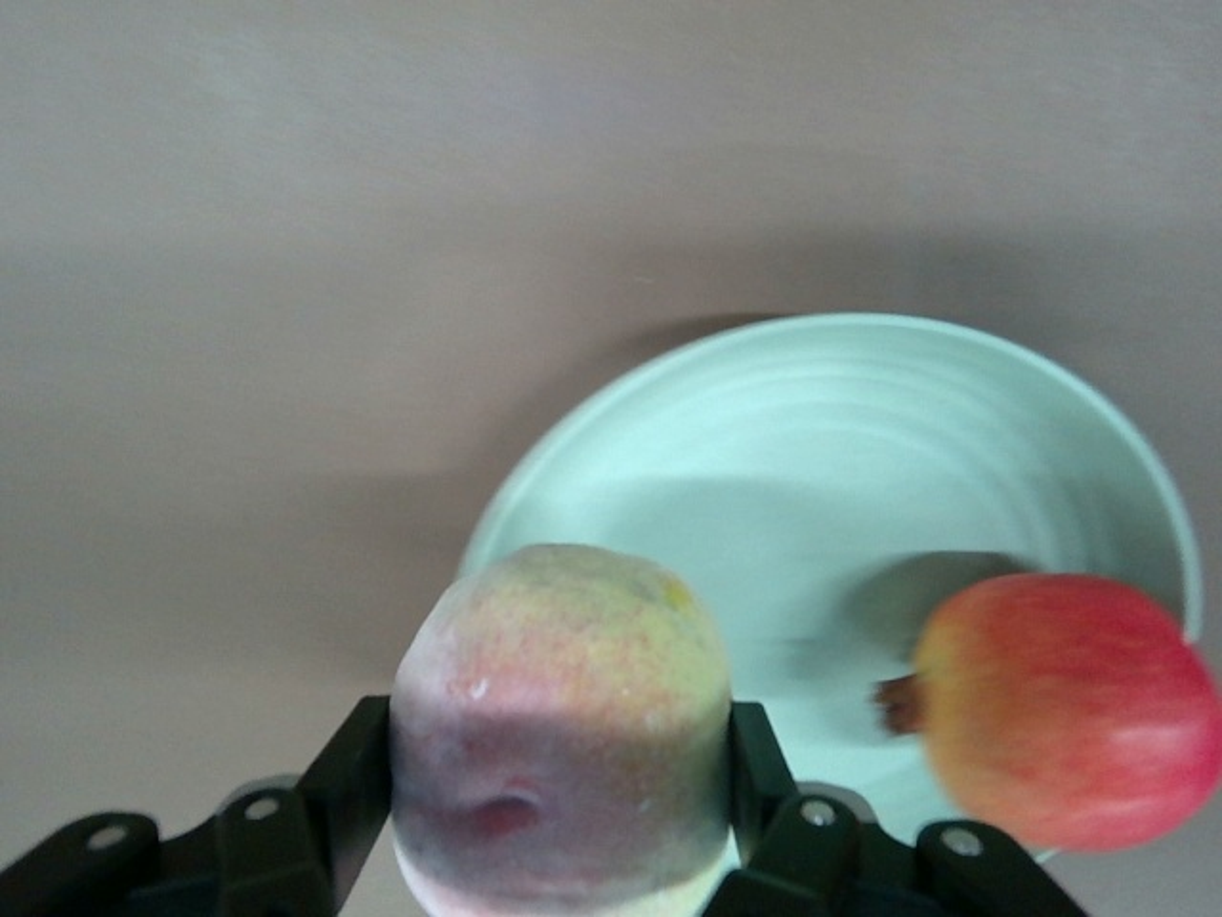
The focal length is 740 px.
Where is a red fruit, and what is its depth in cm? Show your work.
Pixel: (1068, 711)
Edge pixels: (960, 807), (1169, 615)
Apparent size = √((1169 − 960)² + (807 − 615)²) = 284 px
Actual size ≈ 7.5 cm
Depth = focal length × actual size / apparent size = 740 × 7.5 / 284 = 19.5 cm
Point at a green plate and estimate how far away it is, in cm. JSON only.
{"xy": [802, 442], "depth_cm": 22.3}
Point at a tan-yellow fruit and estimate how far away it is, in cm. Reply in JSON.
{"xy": [566, 725], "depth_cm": 13.0}
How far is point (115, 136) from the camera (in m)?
0.206
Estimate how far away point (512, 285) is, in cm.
21.6
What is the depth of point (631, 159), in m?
0.204
